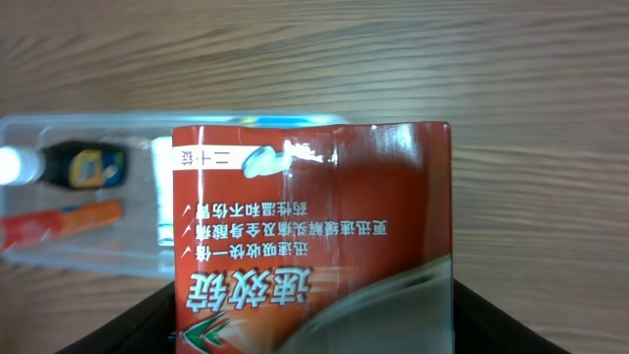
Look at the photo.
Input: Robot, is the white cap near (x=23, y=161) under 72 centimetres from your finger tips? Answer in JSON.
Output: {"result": true}
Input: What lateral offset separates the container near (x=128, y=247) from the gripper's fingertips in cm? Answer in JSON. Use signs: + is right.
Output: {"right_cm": -22.1}
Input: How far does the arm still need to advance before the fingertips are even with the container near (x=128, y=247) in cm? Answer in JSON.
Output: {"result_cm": 23.6}
